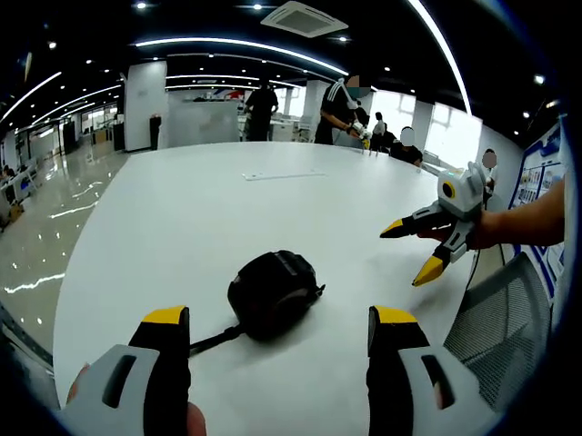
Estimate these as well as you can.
For this image, determine the depth of pixel (195, 85). A rough figure will do. Say it as you would aloud.
four hundred sixty-five centimetres
Could you figure out which of pixel (225, 365) and pixel (279, 198) is farther away?
pixel (279, 198)
Is pixel (372, 160) at a shallower depth than pixel (202, 71)? Yes or no?
yes
Please give distance of pixel (195, 85) from pixel (404, 296). A rough figure will do. Say it as you would aloud.
seven hundred eleven centimetres
